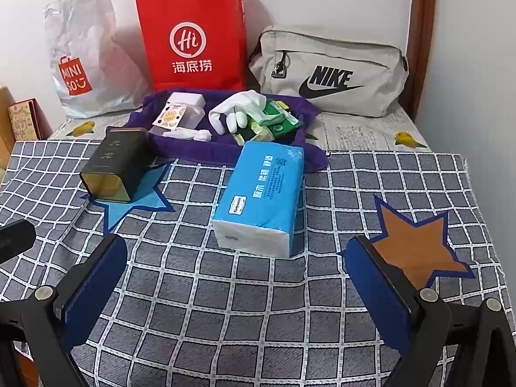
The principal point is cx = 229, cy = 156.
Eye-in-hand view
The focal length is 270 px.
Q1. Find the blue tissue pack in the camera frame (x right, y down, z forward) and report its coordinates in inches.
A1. (1.2, 1.6, 11.9)

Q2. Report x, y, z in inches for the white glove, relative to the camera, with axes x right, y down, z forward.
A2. (0.1, -3.6, 18.5)

